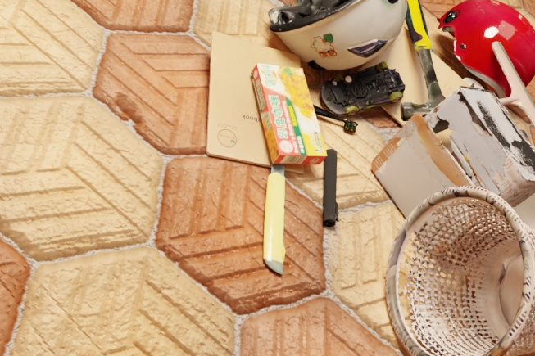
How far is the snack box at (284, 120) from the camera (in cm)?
107.8
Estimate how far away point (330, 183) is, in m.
1.055
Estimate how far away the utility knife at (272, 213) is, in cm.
99.1
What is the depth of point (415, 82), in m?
1.287
